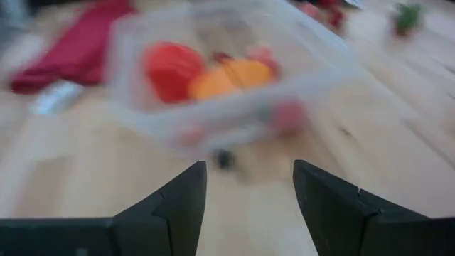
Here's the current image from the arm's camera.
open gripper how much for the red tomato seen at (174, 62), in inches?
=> 2.1
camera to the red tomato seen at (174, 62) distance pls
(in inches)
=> 8.0
